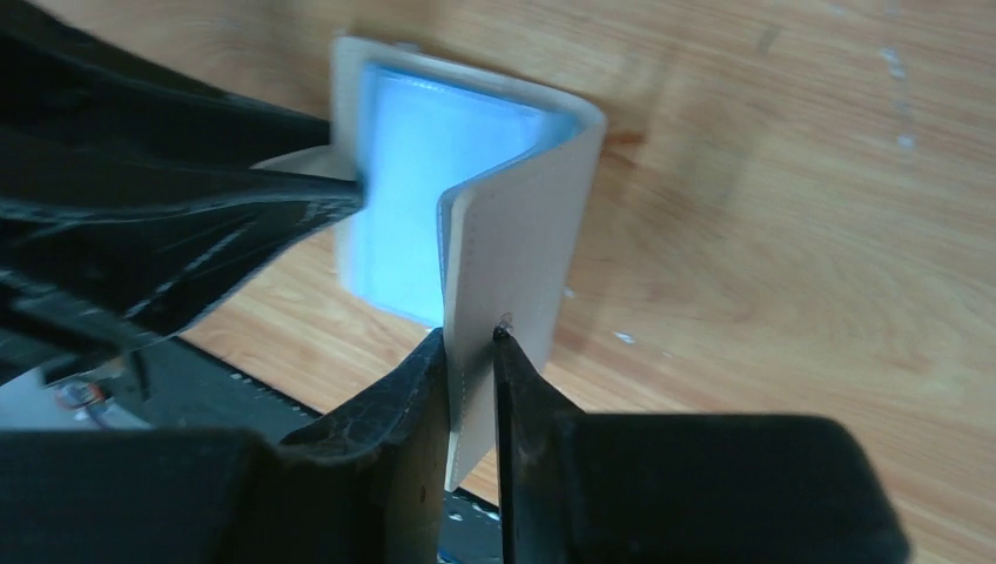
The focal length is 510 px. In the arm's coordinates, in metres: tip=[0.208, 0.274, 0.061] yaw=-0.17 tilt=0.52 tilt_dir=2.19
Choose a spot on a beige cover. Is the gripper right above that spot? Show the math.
Beige cover: at (517, 206)
Spot straight below the gripper: (526, 268)
Error right in the image ≈ 0.014 m
Error up in the image ≈ 0.044 m
Image right, in the arm's axes = (cos(yaw), sin(yaw)) = (cos(-0.17), sin(-0.17)) = (0.986, -0.169)
Image up, in the arm's axes = (-sin(yaw), cos(yaw)) = (0.169, 0.986)
Move = error right · image right + error up · image up = 0.014 · (0.986, -0.169) + 0.044 · (0.169, 0.986) = (0.021, 0.041) m
Target = tip + move = (0.208, 0.274) + (0.021, 0.041) = (0.229, 0.315) m
Distance to move = √(0.021² + 0.041²) = 0.046 m
Lined up (within 0.02 m)? 0.046 ≥ 0.02, so no
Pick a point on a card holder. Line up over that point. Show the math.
Card holder: at (471, 143)
Spot straight below the gripper: (526, 268)
Error right in the image ≈ -0.016 m
Error up in the image ≈ 0.047 m
Image right, in the arm's axes = (cos(yaw), sin(yaw)) = (cos(-0.17), sin(-0.17)) = (0.986, -0.169)
Image up, in the arm's axes = (-sin(yaw), cos(yaw)) = (0.169, 0.986)
Move = error right · image right + error up · image up = -0.016 · (0.986, -0.169) + 0.047 · (0.169, 0.986) = (-0.008, 0.049) m
Target = tip + move = (0.208, 0.274) + (-0.008, 0.049) = (0.200, 0.323) m
Distance to move = √((-0.008)² + 0.049²) = 0.050 m
Lined up already (within 0.02 m)? 0.050 ≥ 0.02, so no
